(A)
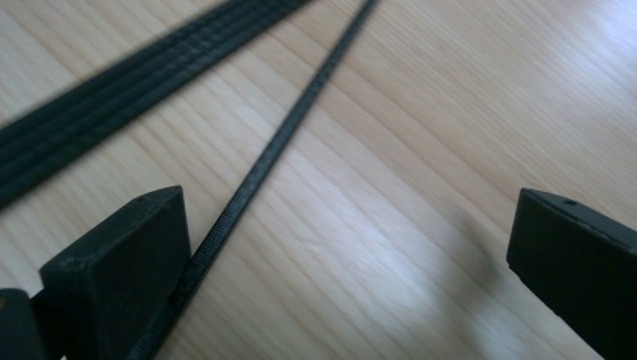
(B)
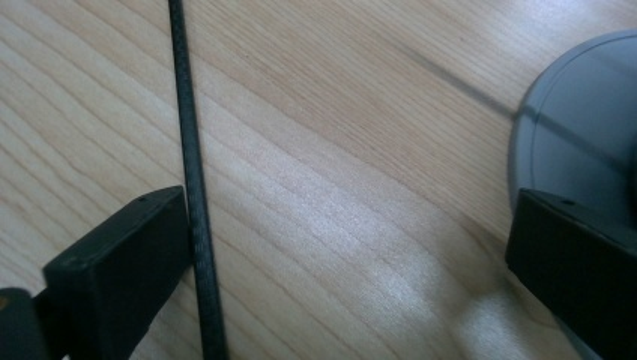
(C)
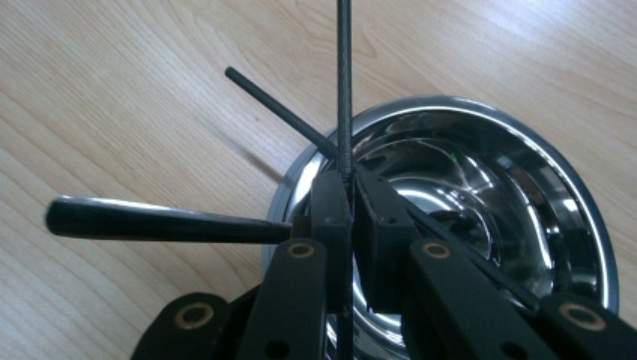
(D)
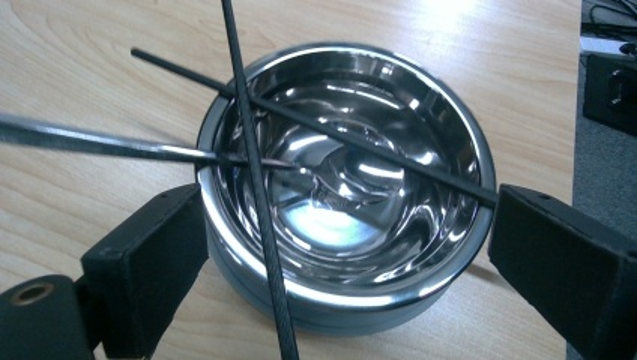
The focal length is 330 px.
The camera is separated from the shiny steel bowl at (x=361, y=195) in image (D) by 181 millimeters.
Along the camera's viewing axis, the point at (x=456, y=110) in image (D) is 165 millimeters out.
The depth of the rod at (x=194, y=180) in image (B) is 103 millimeters.
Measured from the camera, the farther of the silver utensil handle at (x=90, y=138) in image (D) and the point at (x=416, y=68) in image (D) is the point at (x=416, y=68) in image (D).
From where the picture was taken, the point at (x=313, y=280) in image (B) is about 96 millimeters away.
